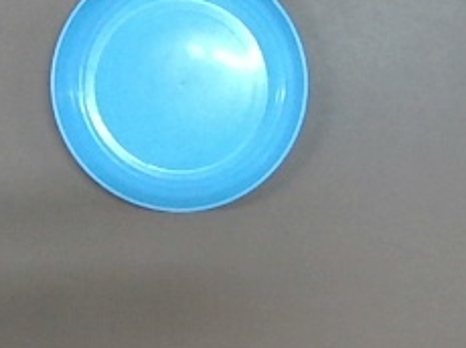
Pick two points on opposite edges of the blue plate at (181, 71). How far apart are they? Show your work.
Physical span ≈ 19.8 cm
Opposite edges: (51, 83), (306, 83)
Apparent span = 306 - 51 = 255 px
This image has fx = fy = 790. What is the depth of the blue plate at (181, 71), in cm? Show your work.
Distance from the camera = focal length · physical span / apparent span = 790 · 19.8 / 255 = 61.3 cm
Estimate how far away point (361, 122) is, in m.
0.63
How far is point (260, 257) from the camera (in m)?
0.64
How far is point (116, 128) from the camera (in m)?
0.62
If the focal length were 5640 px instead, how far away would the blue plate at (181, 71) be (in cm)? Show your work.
Distance from the camera = focal length · physical span / apparent span = 5640 · 19.8 / 255 = 437.9 cm
